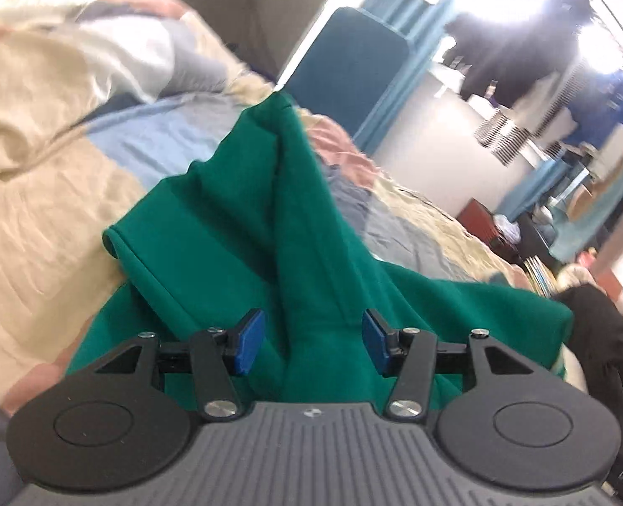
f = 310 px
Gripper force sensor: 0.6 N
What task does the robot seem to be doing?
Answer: Possibly picking up or folding cloth
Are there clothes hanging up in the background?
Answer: Yes, some clothes are hanging at the upper right.
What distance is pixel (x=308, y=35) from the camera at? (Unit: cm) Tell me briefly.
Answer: The z-distance from the camera to pixel (x=308, y=35) is 107 centimeters.
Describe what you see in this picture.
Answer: A gripper with two open fingers is in front of a crumpled green cloth on a bed with a patchwork-style cover, with clothes hanging in the background.
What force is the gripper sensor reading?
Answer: 0.6 N
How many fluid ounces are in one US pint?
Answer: There are 16 US fluid ounces in one US pint.
